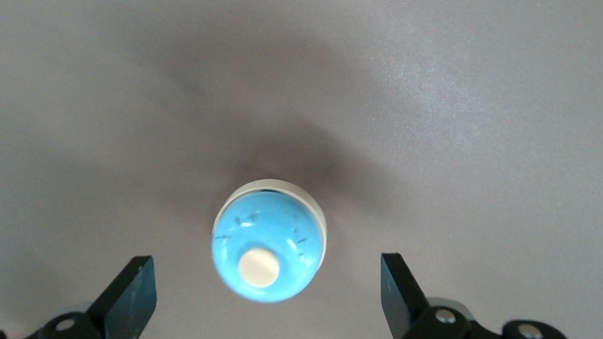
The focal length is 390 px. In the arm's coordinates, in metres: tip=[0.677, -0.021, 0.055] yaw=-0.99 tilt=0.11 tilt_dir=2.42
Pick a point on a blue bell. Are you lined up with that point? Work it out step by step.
Blue bell: pixel (269, 244)
Spot straight below the gripper: (274, 238)
Error right in the picture: about -0.003 m
Error up in the picture: about -0.003 m
Picture right, in the arm's axes = (cos(yaw), sin(yaw)) = (cos(-0.99), sin(-0.99)) = (0.549, -0.836)
Picture up, in the arm's axes = (-sin(yaw), cos(yaw)) = (0.836, 0.549)
Move = error right * picture right + error up * picture up = -0.003 * (0.549, -0.836) + (-0.003) * (0.836, 0.549) = (-0.004, 0.001) m
Target = tip + move = (0.677, -0.021) + (-0.004, 0.001) = (0.673, -0.020) m
Length of the move = sqrt((-0.004)^2 + 0.001^2) = 0.004 m
Lined up (within 0.02 m)? 0.004 < 0.02, so yes
